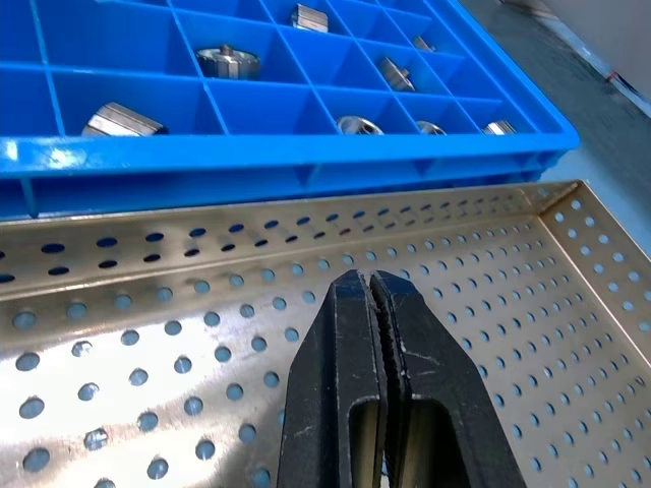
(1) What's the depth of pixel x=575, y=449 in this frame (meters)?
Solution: Pixel x=575, y=449 appears at a camera distance of 0.188 meters.
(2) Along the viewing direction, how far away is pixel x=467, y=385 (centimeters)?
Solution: Looking through the camera, pixel x=467, y=385 is about 6.3 centimeters away.
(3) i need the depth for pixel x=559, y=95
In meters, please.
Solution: Relative to the camera, pixel x=559, y=95 sits at a depth of 0.463 meters.
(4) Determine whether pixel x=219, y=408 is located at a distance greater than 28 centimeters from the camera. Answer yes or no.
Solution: No.
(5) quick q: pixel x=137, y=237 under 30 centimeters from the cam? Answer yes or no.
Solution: Yes.
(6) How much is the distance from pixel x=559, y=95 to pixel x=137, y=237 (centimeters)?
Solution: The real-world distance between pixel x=559, y=95 and pixel x=137, y=237 is approximately 50.7 centimeters.
